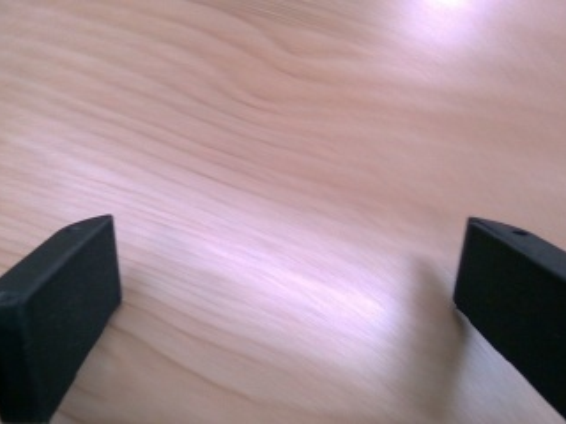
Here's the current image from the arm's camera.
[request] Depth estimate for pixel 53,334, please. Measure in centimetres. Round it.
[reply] about 6 cm
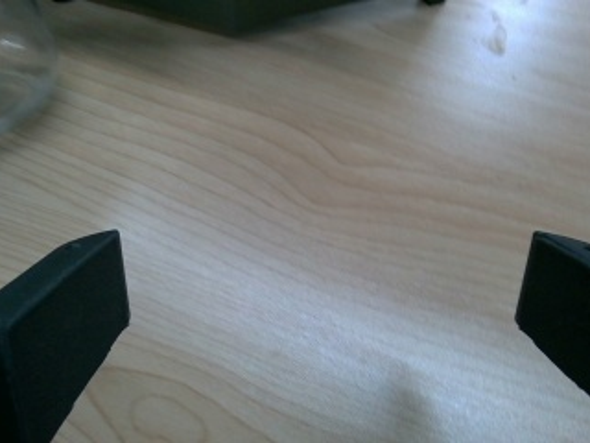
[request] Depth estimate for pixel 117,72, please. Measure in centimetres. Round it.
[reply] about 21 cm
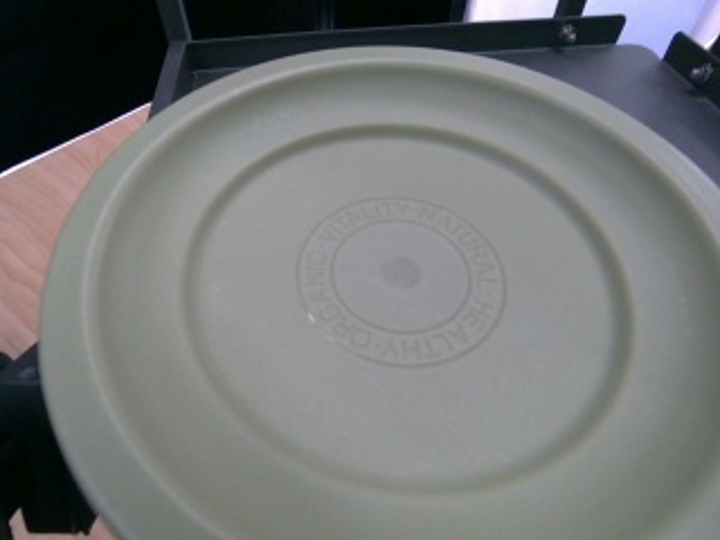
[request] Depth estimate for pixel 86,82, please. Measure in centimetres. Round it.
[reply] about 109 cm
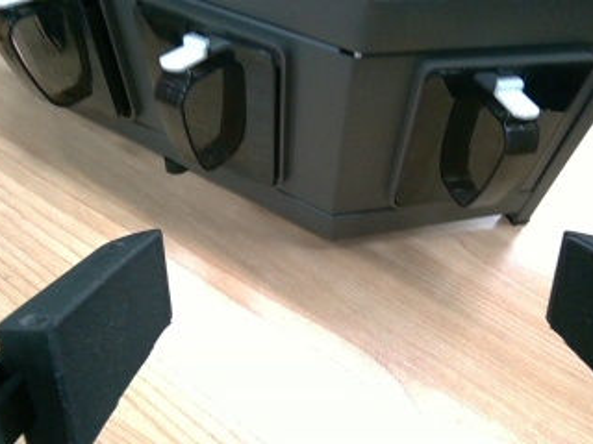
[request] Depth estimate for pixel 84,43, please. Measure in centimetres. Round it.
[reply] about 23 cm
